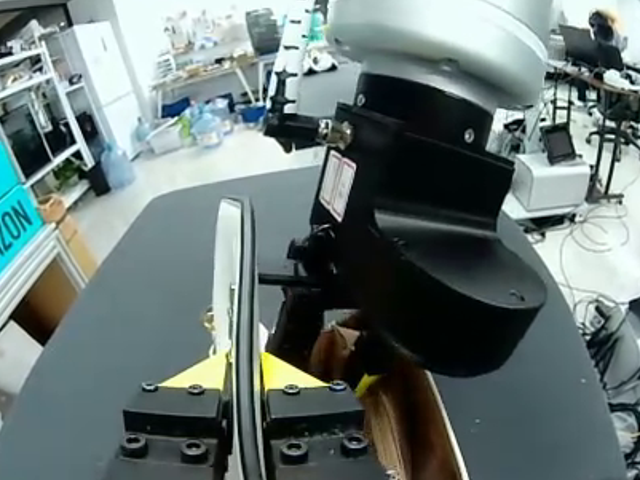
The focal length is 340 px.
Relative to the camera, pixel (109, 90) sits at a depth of 3370 millimeters.
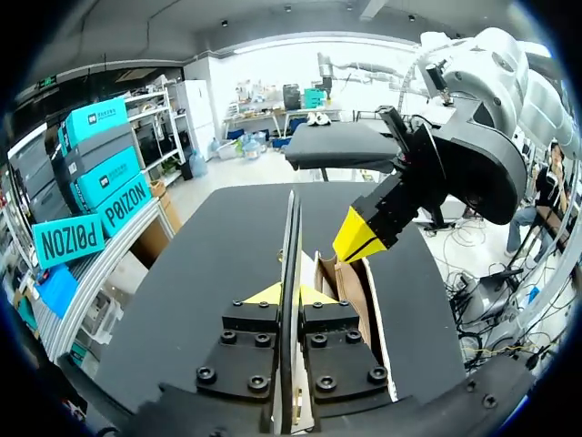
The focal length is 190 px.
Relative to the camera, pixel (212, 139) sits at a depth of 4189 millimeters.
